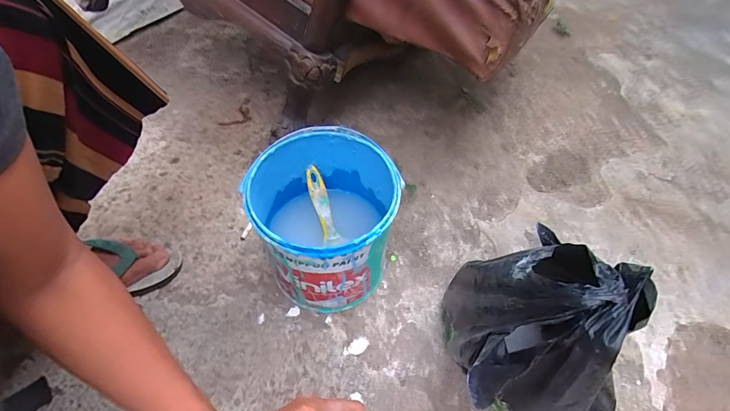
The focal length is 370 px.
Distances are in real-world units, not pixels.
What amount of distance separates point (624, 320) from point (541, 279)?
0.06 metres

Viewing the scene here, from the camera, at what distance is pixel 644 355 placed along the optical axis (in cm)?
51.8

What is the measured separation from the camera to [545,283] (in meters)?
0.28

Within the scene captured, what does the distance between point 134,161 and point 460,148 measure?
0.64 metres

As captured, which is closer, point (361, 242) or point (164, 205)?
point (361, 242)

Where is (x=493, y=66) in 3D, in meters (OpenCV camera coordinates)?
(0.175, -0.189, 0.497)

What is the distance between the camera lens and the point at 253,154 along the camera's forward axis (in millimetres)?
729

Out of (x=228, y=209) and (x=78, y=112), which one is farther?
(x=228, y=209)

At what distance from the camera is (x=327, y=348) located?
502mm

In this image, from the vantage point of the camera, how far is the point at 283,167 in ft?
1.66

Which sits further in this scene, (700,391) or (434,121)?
(434,121)

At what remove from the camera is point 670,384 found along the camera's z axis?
0.50m

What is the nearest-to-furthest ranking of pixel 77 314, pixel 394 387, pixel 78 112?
1. pixel 77 314
2. pixel 78 112
3. pixel 394 387

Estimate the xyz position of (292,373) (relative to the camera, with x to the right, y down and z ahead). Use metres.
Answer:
(-0.095, 0.221, 0.479)

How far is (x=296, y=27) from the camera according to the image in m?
0.58

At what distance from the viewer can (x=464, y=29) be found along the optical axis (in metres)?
0.52

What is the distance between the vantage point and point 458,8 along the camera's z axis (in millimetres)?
506

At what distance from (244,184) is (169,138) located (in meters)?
0.42

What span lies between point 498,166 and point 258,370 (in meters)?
0.57

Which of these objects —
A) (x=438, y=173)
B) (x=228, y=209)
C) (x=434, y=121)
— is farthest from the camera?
(x=434, y=121)

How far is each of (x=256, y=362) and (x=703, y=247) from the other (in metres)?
0.76

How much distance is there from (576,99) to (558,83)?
63mm

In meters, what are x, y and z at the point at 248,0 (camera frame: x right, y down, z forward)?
(-0.186, -0.328, 0.585)
